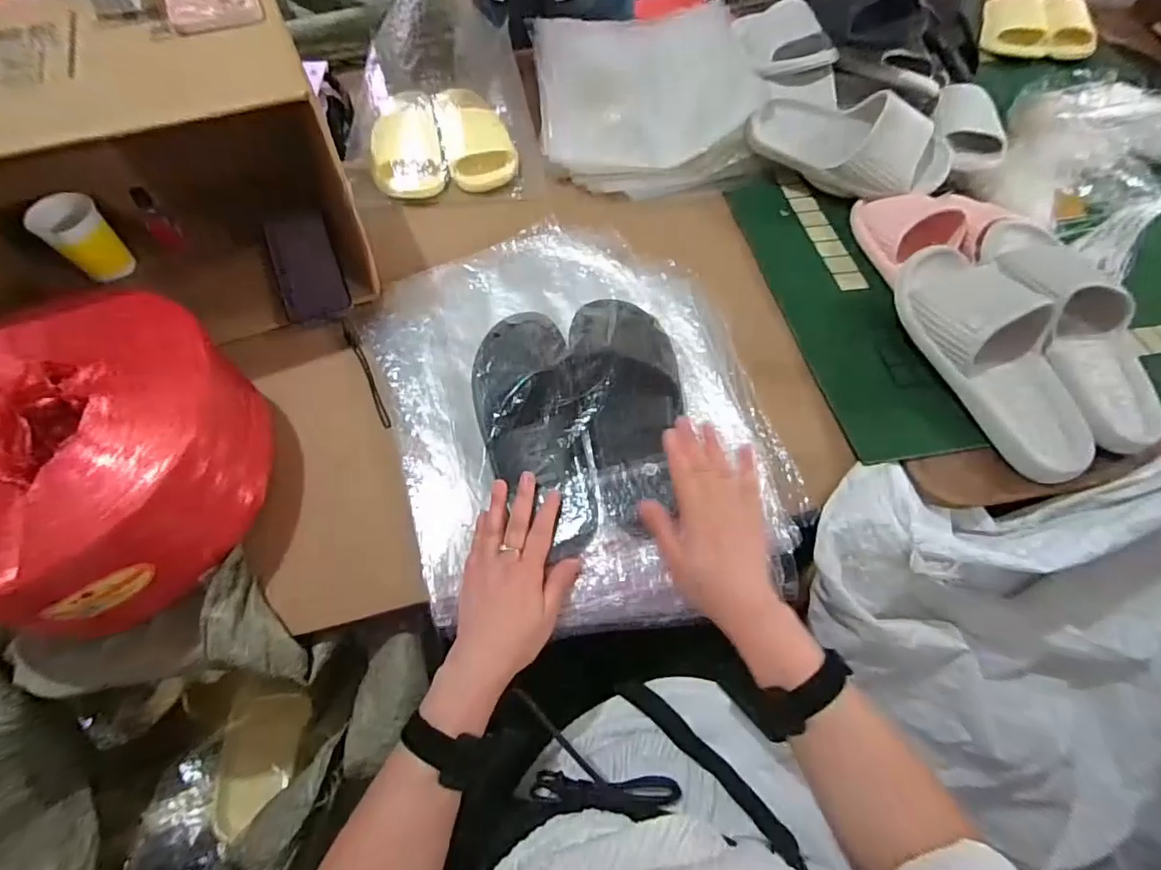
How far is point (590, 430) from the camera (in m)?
0.502
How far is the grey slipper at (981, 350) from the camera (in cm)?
56.8
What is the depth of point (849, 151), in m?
0.678
